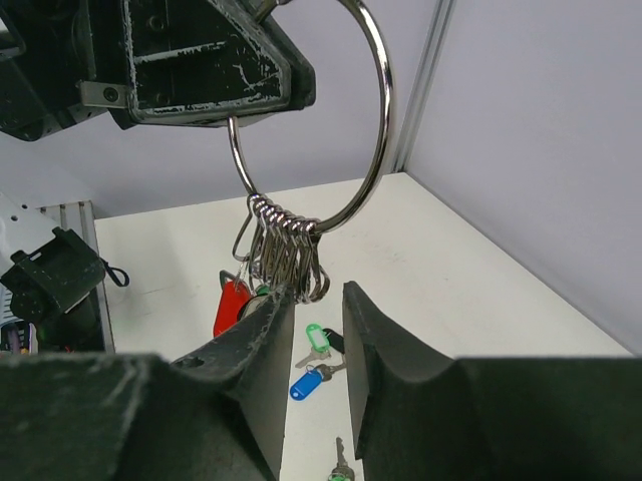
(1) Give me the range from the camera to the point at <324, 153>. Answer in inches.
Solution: 36.1 inches.
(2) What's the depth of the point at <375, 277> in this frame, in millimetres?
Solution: 668 millimetres.
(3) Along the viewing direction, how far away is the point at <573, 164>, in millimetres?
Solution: 657 millimetres.
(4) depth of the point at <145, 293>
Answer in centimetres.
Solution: 57.0 centimetres.
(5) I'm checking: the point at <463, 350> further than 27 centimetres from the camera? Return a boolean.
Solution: True
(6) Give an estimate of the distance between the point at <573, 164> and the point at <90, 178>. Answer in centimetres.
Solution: 85.0 centimetres.
